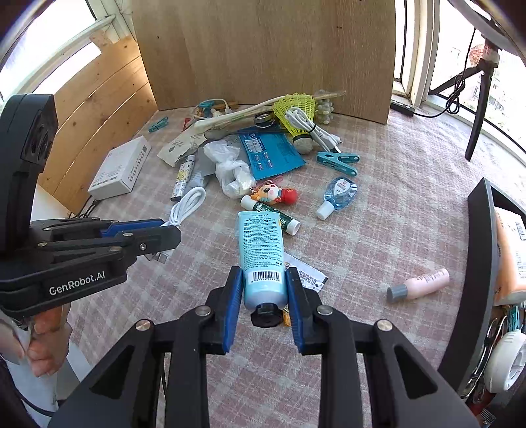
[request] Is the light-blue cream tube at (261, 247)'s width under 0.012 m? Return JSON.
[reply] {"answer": false}
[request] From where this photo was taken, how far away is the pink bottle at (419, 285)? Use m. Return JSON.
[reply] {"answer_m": 0.137}
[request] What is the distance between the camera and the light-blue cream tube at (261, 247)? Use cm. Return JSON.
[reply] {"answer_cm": 12.6}
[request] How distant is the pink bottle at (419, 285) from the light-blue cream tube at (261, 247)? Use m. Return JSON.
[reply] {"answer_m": 0.150}
